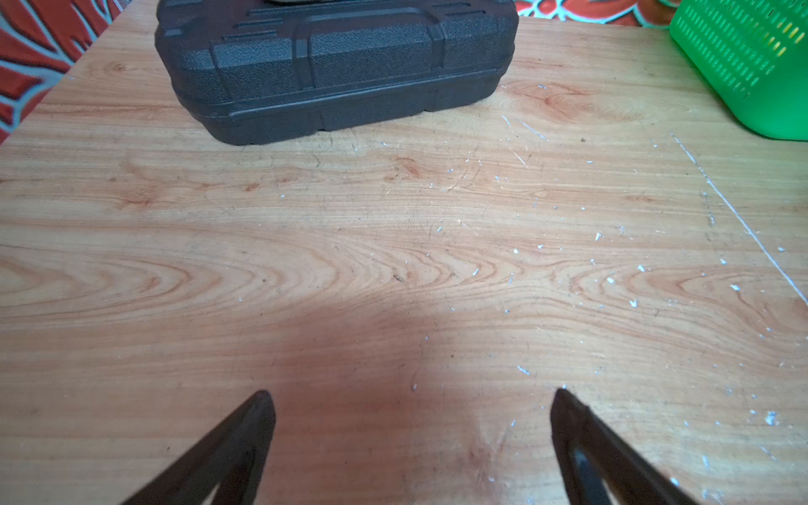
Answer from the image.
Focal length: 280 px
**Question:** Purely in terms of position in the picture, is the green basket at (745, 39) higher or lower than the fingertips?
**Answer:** In the picture, the green basket at (745, 39) appears higher than the fingertips.

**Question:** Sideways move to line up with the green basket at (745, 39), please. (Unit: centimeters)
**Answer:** My estimate is 31.3 centimeters right.

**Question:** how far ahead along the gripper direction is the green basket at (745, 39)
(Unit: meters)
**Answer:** Around 0.247 meters to go.

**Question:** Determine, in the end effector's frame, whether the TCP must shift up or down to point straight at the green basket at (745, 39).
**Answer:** The gripper should go up.

